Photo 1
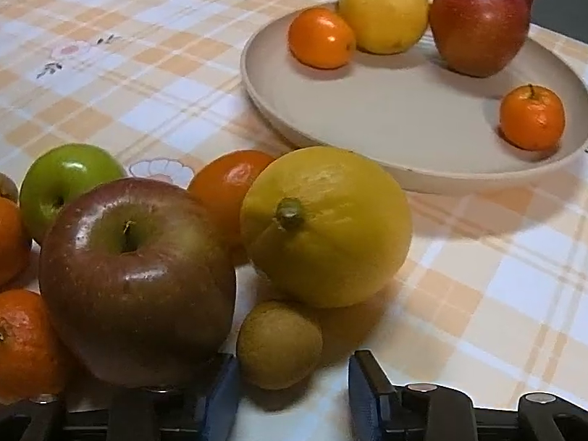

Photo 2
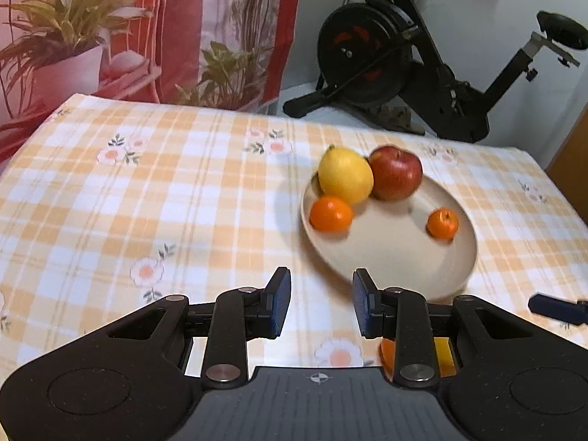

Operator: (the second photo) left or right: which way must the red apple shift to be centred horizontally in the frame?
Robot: left
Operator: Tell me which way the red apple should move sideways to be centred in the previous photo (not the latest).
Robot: left
